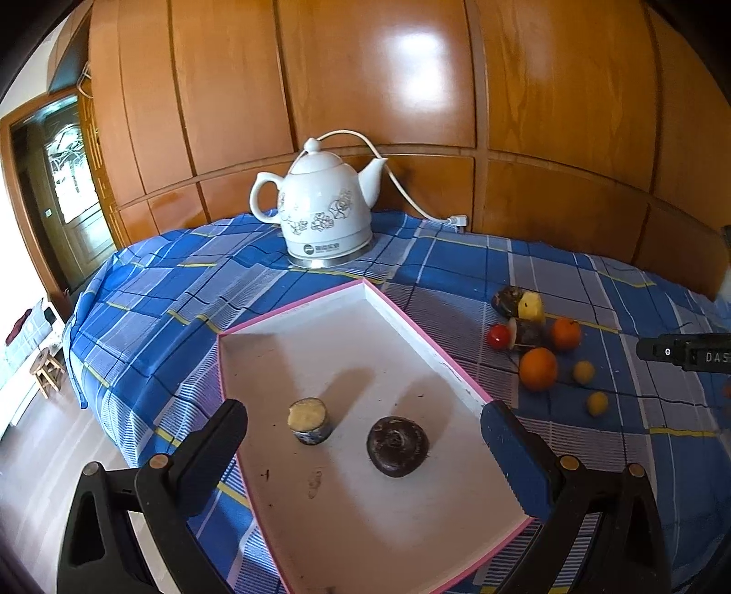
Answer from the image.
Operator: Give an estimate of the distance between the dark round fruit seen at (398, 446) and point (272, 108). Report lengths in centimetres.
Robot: 66.2 centimetres
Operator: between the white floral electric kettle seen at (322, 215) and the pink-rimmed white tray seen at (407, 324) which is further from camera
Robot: the white floral electric kettle
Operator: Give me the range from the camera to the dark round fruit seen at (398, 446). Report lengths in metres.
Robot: 0.177 metres
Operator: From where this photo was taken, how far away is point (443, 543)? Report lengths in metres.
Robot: 0.137 metres
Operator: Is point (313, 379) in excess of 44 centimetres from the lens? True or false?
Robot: false
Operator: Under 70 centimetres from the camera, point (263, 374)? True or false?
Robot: true
